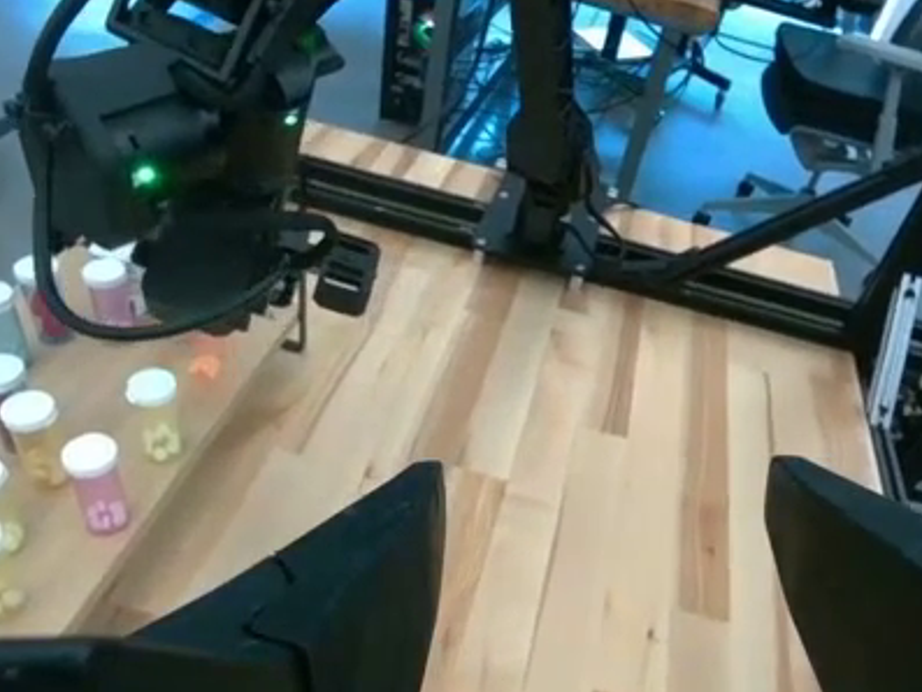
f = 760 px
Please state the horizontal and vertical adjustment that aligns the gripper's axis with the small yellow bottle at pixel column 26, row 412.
294 mm to the left, then 111 mm down.
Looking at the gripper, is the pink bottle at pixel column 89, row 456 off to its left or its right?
Left.
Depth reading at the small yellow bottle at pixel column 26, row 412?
Around 413 mm.
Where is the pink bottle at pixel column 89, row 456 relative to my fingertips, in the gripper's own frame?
251 mm to the left, then 129 mm down, then 263 mm forward.
